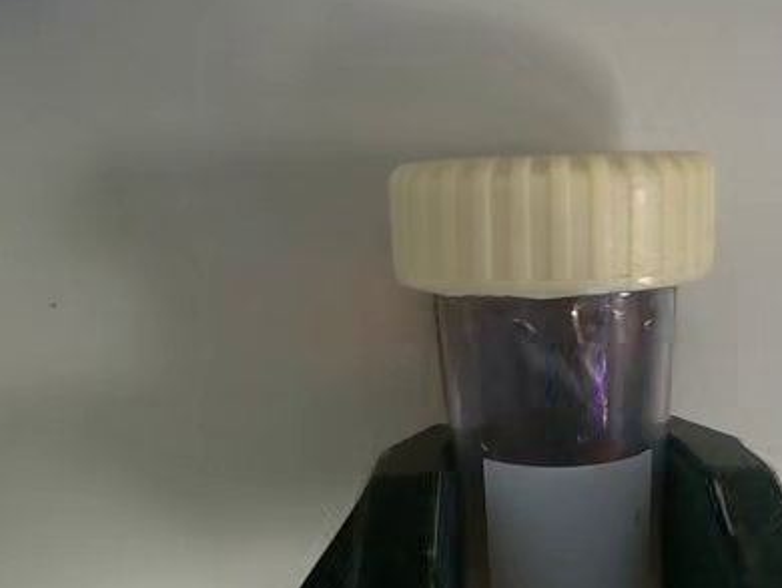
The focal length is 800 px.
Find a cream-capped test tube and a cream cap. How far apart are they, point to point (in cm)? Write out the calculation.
Cream-capped test tube: pixel (554, 259), depth: about 7.3 cm
Cream cap: pixel (532, 225), depth: about 7.3 cm
Offset across the image: about 0.4 cm
Depth offset = 7.3 - 7.3 = 0.0 cm
Total distance = sqrt(offset across the image^2 + depth offset^2) = sqrt(0.4^2 + 0.0^2) = 0.4 cm
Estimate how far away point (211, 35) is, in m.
0.093
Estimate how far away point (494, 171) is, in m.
0.073
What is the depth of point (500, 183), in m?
0.073
